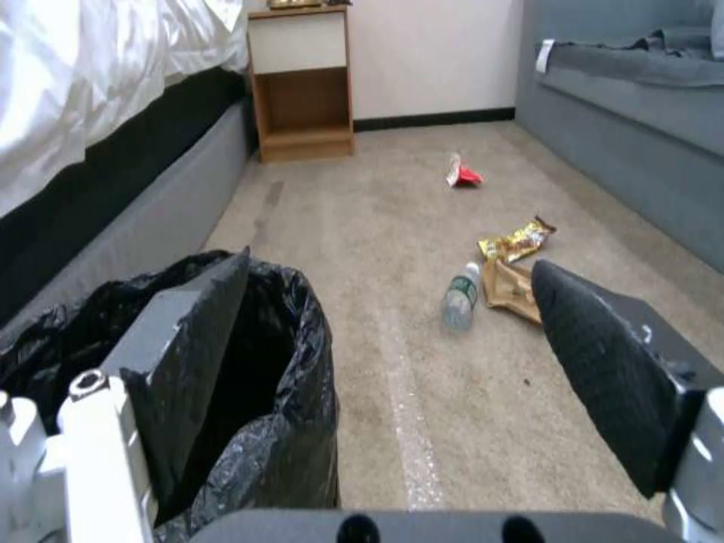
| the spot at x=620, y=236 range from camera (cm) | 95.2 |
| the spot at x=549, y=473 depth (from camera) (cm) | 49.6 |
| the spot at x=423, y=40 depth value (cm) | 172.2 |
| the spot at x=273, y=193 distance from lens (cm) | 129.3 |
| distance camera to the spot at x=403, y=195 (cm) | 122.1 |
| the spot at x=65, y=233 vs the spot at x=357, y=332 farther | spot at x=357, y=332 |
